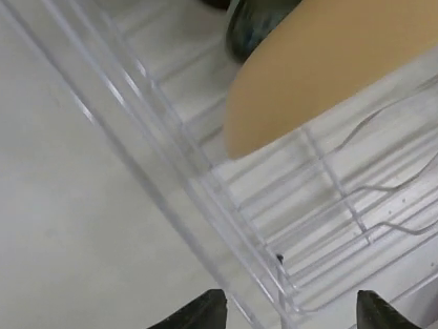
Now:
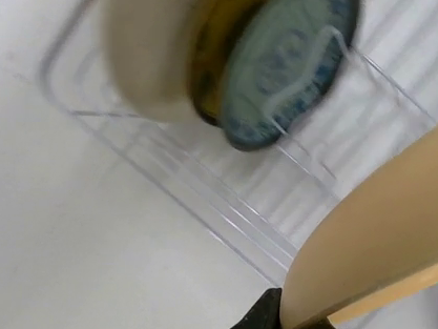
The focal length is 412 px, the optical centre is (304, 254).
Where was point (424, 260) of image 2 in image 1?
moved
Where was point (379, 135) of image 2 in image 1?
[421, 122]
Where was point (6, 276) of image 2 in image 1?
out of view
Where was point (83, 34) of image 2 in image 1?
out of view
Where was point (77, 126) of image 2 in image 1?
out of view
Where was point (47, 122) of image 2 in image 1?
out of view
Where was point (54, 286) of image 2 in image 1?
out of view
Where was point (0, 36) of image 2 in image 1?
out of view
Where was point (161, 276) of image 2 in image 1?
[47, 249]
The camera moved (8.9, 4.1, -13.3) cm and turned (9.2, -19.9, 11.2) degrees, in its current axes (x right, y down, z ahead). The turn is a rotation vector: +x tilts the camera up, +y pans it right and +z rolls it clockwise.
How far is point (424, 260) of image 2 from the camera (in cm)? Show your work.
Same point in image 1: it moved, so can't triangulate
Depth ≈ 7.8 cm
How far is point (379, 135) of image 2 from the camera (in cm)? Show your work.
Same point in image 1: (421, 122)
Lens distortion: small
Without the rotation = (421, 122) rotated by (-9.2, 19.9, -11.2) degrees = (562, 139)
Disparity in x = 562 − 379 = 183 px
Pixels from centre = 562 − 304 = 258 px
Depth = (focal length × move right − pixels from centre × move ahead) / disparity = (412 × 8.9 − 258 × (-13.3)) / 183 = (3666.8 − (-3431.4)) / 183 = 7098.2 / 183 = 38.8 cm
